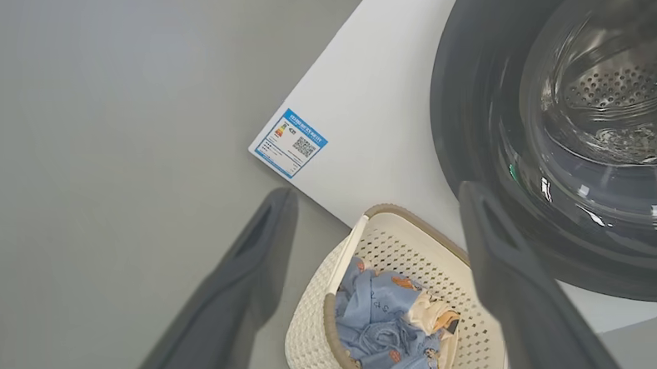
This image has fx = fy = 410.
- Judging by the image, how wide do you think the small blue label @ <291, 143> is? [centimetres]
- For the small blue label @ <291, 143>, the width is 6.4 centimetres.
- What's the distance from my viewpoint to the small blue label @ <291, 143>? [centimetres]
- From the viewpoint of this photo, the small blue label @ <291, 143> is 53.6 centimetres away.
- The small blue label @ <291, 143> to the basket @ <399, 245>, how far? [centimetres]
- The vector from the small blue label @ <291, 143> to the basket @ <399, 245> has a length of 20.1 centimetres.
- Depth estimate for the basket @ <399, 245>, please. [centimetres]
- Looking through the camera, the basket @ <399, 245> is about 56.5 centimetres away.
